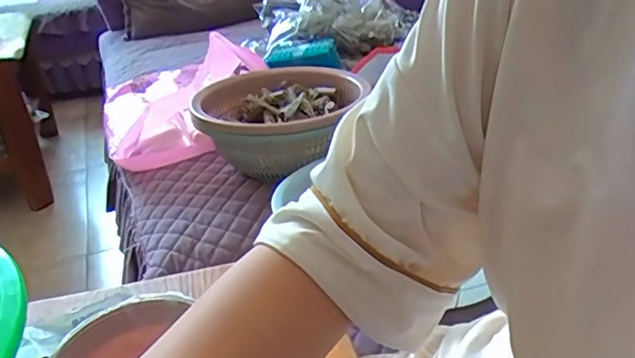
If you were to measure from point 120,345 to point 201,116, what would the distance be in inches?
17.59

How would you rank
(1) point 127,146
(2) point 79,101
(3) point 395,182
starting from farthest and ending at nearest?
(2) point 79,101 → (1) point 127,146 → (3) point 395,182

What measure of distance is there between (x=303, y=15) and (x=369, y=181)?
0.895 meters

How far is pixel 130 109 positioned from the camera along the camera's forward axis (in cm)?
113.6

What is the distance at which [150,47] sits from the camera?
1.519 meters

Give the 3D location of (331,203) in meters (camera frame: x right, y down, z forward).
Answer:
(0.007, 0.013, 0.285)

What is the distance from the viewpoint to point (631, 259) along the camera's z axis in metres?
0.220

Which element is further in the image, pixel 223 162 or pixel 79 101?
pixel 79 101

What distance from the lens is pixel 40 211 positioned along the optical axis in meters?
1.718

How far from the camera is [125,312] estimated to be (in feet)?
1.290

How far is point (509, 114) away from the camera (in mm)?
255

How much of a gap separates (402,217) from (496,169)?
0.172 feet

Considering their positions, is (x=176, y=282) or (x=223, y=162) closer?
(x=176, y=282)

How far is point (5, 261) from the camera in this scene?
38.2cm

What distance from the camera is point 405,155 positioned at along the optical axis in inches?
10.75

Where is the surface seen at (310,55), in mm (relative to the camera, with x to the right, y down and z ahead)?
(-14, -230, 1016)

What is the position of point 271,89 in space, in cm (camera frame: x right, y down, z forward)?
(-7.7, -14.9, 91.1)

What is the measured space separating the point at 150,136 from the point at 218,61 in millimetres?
177

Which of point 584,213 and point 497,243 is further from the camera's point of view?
point 497,243

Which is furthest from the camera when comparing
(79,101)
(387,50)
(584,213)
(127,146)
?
(79,101)

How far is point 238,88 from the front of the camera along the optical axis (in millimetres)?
917

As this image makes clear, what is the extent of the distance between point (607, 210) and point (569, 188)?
0.020 metres

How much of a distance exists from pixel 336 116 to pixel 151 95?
0.541 m
